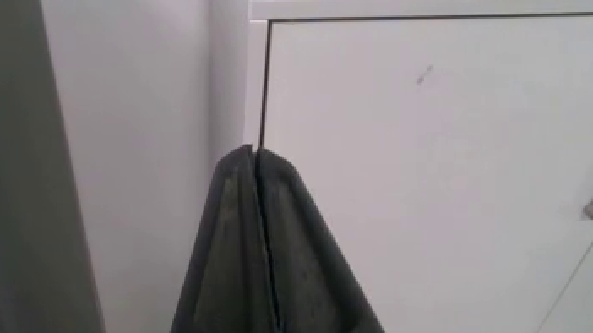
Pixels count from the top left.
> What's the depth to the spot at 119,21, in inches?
Roughly 14.0 in.
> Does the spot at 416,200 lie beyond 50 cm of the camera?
Nope.
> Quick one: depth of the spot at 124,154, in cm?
Roughly 42.7 cm.
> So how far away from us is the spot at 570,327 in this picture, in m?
Roughly 0.348 m.
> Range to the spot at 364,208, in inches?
Roughly 9.7 in.
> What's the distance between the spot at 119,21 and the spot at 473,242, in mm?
Roughly 253 mm.
